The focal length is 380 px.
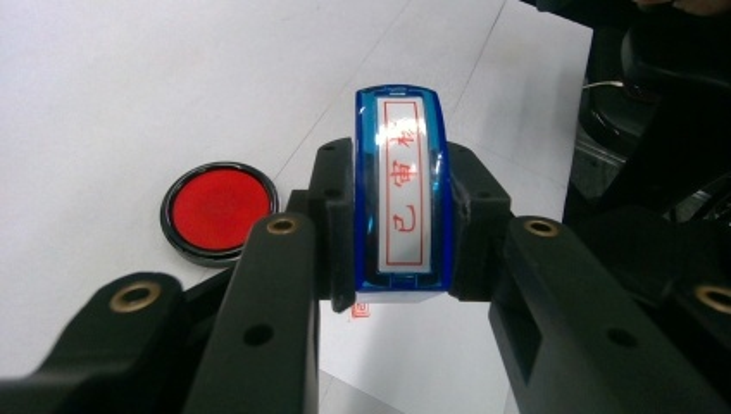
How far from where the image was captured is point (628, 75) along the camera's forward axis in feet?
0.989

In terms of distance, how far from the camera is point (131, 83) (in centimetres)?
27.7

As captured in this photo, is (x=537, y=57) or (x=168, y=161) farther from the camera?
(x=537, y=57)

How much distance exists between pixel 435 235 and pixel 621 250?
280 mm

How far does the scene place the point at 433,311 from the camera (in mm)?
225

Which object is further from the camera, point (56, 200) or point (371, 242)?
point (56, 200)

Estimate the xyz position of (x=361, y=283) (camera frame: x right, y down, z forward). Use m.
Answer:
(-0.001, 0.019, 0.092)

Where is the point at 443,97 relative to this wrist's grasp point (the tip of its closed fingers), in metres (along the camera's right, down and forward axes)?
(0.064, -0.091, 0.218)

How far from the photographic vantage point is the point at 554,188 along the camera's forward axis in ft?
0.964

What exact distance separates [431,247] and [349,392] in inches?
5.46

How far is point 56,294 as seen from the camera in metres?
0.196

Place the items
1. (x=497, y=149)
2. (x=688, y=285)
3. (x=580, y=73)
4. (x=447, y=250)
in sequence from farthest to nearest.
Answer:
(x=580, y=73) > (x=497, y=149) > (x=447, y=250) > (x=688, y=285)

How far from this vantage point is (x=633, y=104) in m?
0.728

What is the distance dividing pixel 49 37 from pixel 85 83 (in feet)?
0.194

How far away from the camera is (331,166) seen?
0.313 ft

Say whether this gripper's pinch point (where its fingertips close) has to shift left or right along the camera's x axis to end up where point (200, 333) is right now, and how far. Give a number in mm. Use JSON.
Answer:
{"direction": "left", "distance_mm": 33}

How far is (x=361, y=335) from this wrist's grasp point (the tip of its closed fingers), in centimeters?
12.9

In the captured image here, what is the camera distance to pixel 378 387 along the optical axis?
0.199 metres

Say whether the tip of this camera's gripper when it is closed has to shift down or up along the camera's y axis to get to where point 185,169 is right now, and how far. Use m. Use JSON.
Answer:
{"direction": "up", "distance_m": 0.020}

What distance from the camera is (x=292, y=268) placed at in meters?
0.064

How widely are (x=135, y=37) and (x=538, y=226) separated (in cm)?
34.6

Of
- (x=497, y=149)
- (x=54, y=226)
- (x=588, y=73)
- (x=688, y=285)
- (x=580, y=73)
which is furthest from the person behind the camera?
(x=588, y=73)

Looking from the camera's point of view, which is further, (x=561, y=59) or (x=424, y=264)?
(x=561, y=59)

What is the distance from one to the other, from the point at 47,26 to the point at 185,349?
35.7 centimetres

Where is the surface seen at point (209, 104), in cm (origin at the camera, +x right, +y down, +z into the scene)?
(-11.7, -7.7, 27.9)

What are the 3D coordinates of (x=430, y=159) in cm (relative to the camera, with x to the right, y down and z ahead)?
(1.6, -1.2, 9.2)

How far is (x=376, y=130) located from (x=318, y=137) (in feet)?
0.635
